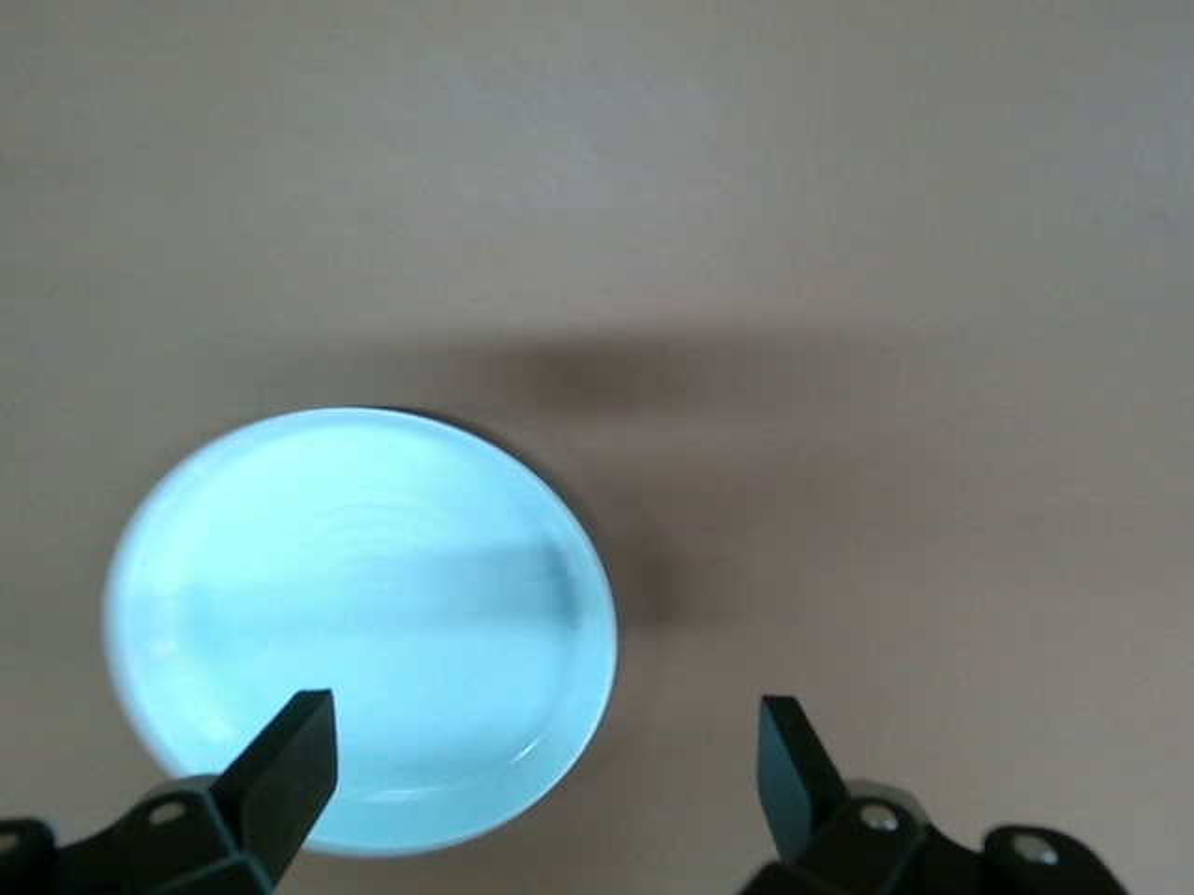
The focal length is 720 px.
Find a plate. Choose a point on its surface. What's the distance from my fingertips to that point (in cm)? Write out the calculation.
Where the fingertips would meet: pixel (554, 713), depth ≈ 16.4 cm
Plate: pixel (370, 554), depth ≈ 27.3 cm
Forward = object depth - fingertip depth = 27.3 - 16.4 = 10.9 cm
Right of the fingertips ≈ -7.7 cm
Down from the fingertips ≈ -2.0 cm
Distance = √(forward² + right² + down²) = √(10.9² + (-7.7)² + (-2.0)²) = 13.5 cm
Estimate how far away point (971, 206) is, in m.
0.253
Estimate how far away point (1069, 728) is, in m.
0.308
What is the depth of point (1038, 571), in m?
0.289
